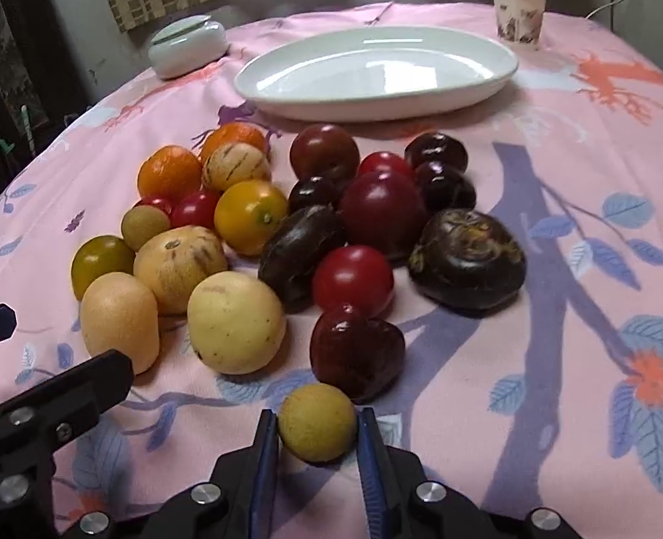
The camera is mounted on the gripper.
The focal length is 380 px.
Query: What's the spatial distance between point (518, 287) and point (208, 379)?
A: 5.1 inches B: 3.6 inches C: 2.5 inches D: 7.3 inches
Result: A
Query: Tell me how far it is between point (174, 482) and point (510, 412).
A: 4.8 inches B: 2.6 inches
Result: A
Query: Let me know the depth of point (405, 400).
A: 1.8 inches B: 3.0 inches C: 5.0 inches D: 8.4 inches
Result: C
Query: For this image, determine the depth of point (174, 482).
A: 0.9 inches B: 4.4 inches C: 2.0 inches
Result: B
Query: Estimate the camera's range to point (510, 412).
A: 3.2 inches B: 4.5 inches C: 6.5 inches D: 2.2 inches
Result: B
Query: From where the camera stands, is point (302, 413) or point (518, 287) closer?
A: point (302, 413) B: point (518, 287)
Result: A
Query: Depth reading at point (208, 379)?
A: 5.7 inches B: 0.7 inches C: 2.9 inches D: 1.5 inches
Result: A
